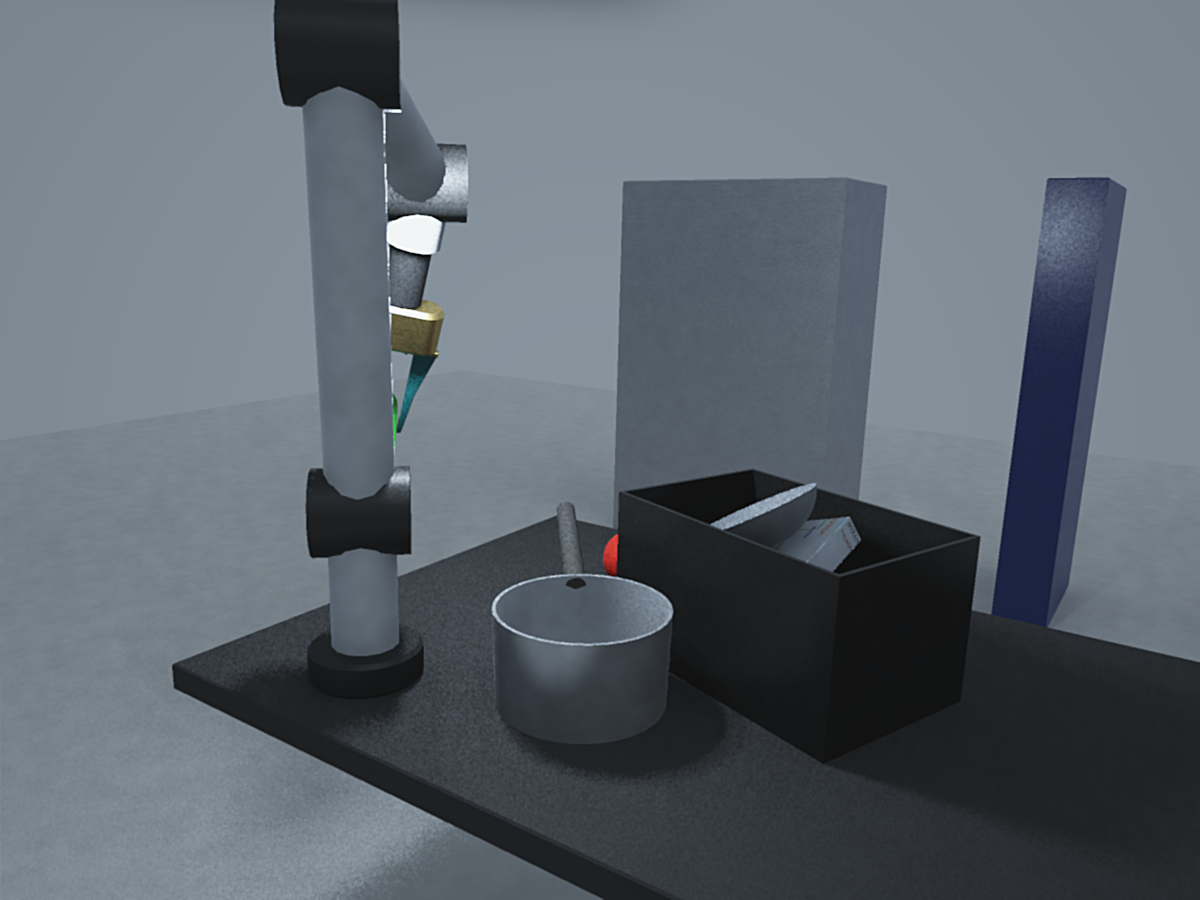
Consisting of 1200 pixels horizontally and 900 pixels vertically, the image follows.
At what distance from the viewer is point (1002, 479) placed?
4.270m

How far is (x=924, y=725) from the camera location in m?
0.856

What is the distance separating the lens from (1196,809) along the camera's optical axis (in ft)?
2.420

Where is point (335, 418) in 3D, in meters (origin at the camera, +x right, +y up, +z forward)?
(-0.238, 0.028, 0.828)

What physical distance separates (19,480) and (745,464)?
301.1 cm

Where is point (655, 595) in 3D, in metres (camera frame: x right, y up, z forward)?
(0.055, -0.144, 0.909)

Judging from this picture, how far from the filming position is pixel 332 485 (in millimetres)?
854

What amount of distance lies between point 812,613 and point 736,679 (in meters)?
0.128

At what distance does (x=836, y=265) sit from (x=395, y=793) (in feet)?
7.713

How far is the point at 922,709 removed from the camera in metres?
0.865

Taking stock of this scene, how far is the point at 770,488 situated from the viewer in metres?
1.075

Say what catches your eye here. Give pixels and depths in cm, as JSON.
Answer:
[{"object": "pot", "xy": [580, 675], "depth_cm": 79.4}]

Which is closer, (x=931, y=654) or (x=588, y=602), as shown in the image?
(x=931, y=654)

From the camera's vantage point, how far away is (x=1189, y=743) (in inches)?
32.94

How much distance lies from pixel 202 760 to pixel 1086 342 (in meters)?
2.313

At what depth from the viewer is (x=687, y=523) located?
900 mm

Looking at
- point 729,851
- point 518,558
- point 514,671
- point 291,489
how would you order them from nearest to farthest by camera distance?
point 729,851 < point 514,671 < point 518,558 < point 291,489

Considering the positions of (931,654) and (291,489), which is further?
(291,489)
